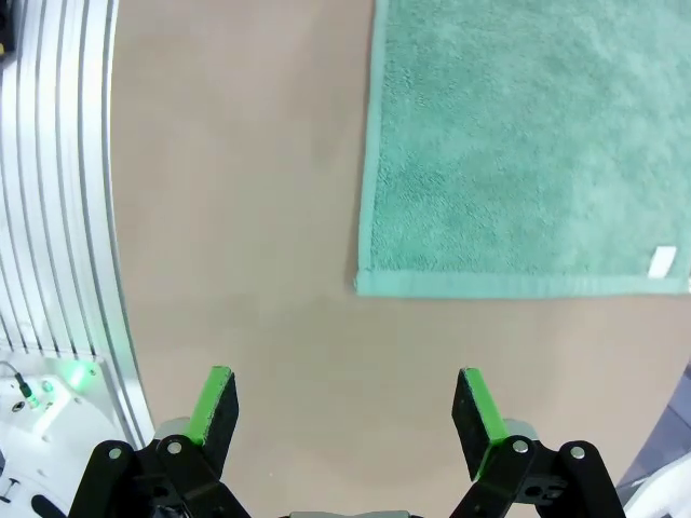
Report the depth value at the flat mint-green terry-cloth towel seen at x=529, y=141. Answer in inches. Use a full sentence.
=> Measured from the camera, the flat mint-green terry-cloth towel seen at x=529, y=141 is 8.8 in away.
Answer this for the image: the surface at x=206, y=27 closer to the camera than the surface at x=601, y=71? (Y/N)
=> Y.
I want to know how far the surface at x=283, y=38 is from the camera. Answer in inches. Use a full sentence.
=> The distance between the lens and the surface at x=283, y=38 is 7.4 in.
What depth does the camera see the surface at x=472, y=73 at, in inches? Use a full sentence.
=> The surface at x=472, y=73 has a depth from the camera of 8.1 in.
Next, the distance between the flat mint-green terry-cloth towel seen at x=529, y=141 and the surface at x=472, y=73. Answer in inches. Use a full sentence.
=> The 3D distance between the flat mint-green terry-cloth towel seen at x=529, y=141 and the surface at x=472, y=73 comes to 2.3 in.
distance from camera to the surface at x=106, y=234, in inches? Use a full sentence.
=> The surface at x=106, y=234 is at a depth of 13.6 in.
